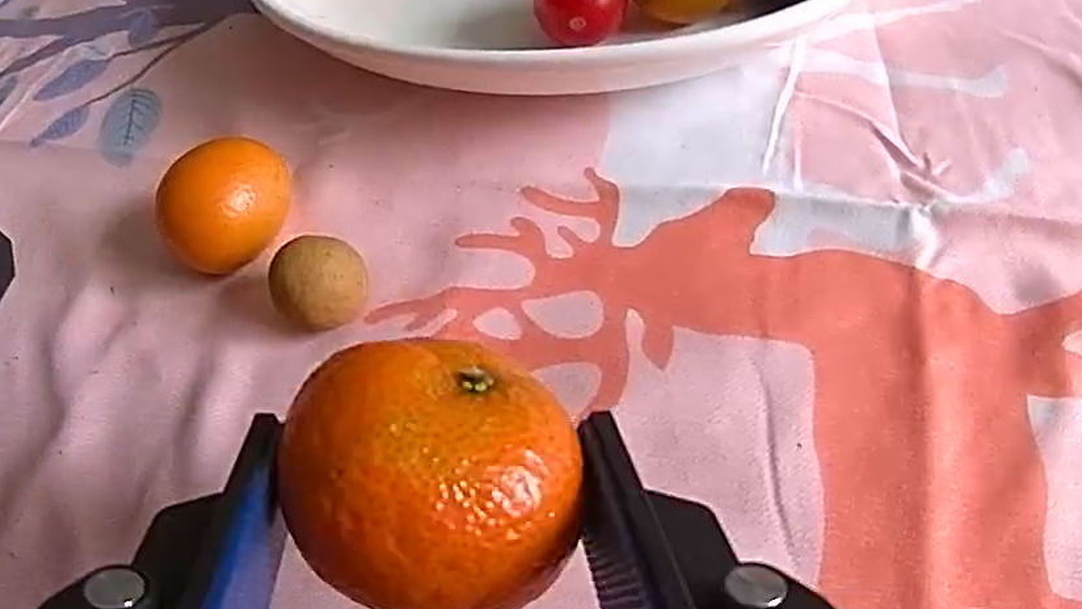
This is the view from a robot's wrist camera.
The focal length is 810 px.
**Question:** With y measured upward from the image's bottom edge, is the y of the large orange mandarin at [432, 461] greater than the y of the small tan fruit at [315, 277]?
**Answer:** no

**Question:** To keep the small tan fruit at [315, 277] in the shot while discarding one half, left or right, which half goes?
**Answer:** right

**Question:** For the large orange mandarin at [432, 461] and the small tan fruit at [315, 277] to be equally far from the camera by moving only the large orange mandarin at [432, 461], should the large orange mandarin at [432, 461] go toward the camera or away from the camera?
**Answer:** away from the camera

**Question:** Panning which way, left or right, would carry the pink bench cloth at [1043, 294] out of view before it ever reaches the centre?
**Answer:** left

